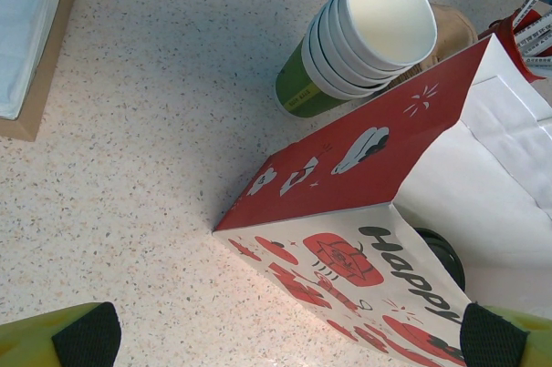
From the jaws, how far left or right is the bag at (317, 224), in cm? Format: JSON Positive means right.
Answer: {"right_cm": 1.4}
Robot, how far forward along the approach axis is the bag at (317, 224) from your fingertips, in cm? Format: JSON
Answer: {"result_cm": 8.6}
